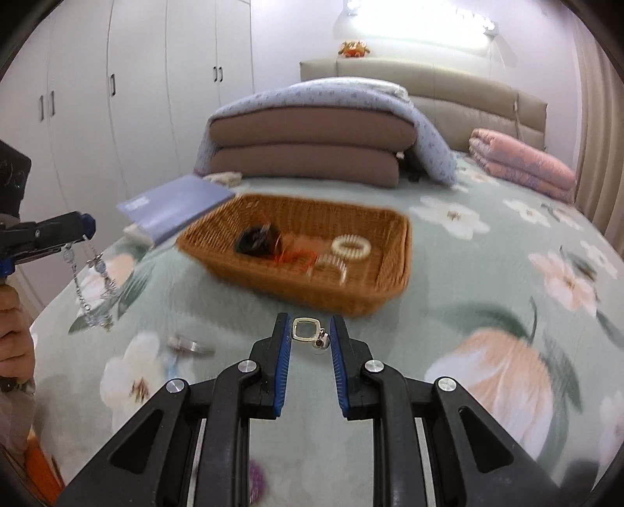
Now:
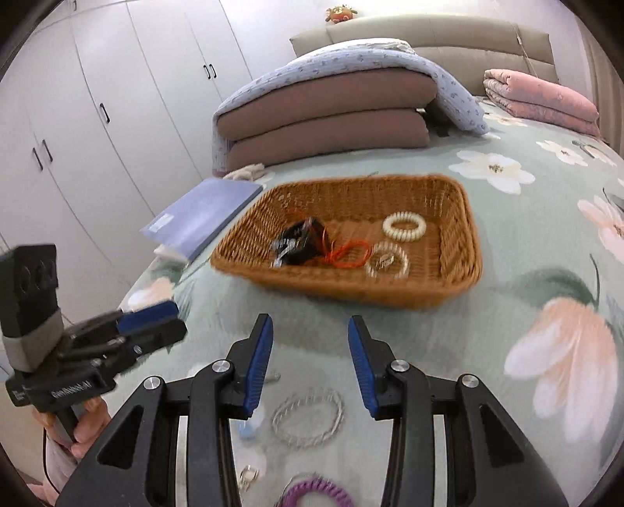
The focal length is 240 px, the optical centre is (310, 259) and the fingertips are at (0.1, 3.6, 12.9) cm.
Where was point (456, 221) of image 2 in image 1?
[397, 245]
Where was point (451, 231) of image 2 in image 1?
[391, 254]
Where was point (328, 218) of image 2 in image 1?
[286, 230]
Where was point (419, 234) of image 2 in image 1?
[362, 255]
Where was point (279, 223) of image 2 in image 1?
[242, 225]
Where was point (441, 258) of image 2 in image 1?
[378, 277]
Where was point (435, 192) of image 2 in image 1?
[385, 223]
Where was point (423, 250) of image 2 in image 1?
[363, 268]
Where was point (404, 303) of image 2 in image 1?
[335, 308]
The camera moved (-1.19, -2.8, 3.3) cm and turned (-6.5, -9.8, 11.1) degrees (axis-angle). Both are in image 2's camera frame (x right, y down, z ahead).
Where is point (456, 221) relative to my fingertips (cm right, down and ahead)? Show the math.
Match in image 1: (397, 245)
Lens distortion: too large to triangulate
Estimated depth: about 21.7 cm
Right of the camera: about 15.4 cm
Down from the camera: about -4.1 cm
Offset = (right, down, depth) - fingertips = (15.4, -4.1, 21.7) - (0.1, 3.6, 12.9) = (15.3, -7.7, 8.8) cm
Between the fingers? no
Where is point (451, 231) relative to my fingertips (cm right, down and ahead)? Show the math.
Match in image 1: (391, 254)
Lens distortion: too large to triangulate
Estimated depth: about 22.2 cm
Right of the camera: about 14.9 cm
Down from the camera: about -3.0 cm
Offset = (right, down, depth) - fingertips = (14.9, -3.0, 22.2) - (0.1, 3.6, 12.9) = (14.8, -6.6, 9.3) cm
Between the fingers? no
